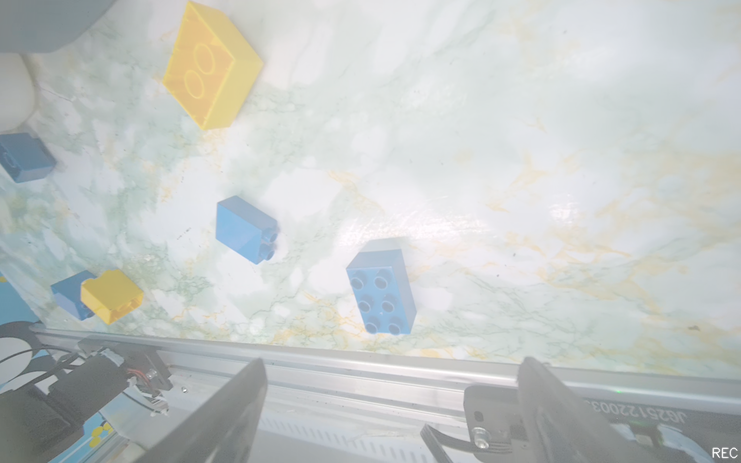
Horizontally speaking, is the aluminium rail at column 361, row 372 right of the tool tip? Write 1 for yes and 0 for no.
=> 0
